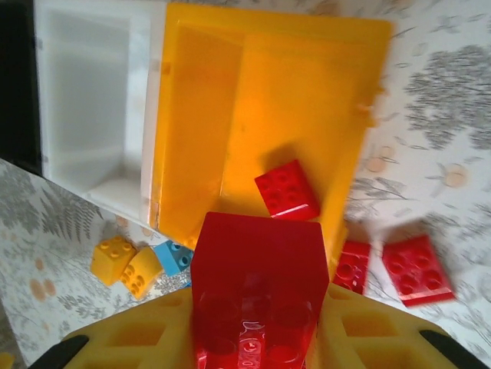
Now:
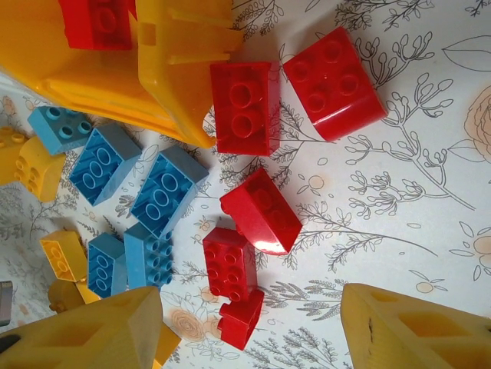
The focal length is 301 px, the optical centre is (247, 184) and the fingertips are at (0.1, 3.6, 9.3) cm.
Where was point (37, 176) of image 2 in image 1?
[142, 283]
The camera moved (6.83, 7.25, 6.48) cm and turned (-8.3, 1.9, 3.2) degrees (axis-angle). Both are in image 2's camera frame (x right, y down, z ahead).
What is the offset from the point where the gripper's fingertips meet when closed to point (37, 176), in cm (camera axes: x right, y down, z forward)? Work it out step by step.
Same point in image 1: (142, 283)
Lens distortion: small
Without the rotation = (142, 283) rotated by (8.3, -1.9, -3.2) degrees = (139, 243)
Parallax in x = 139 - 37 = 102 px
Pixels from centre = 139 - 247 = -108 px
Depth = (focal length × move right - pixels from centre × move ahead) / parallax = (301 × 6.83 - (-108) × 6.48) / 102 = (2055.83 - (-699.84)) / 102 = 2755.67 / 102 = 27.0 cm
Right of the camera ≈ -19.2 cm
Down from the camera ≈ -0.7 cm
From the fingertips = (right, down, depth) - fingertips = (-19.2, -0.7, 27.0) - (0.1, 3.6, 9.3) = (-19.3, -4.3, 17.7) cm
Would the fingertips close on that exact spot? no
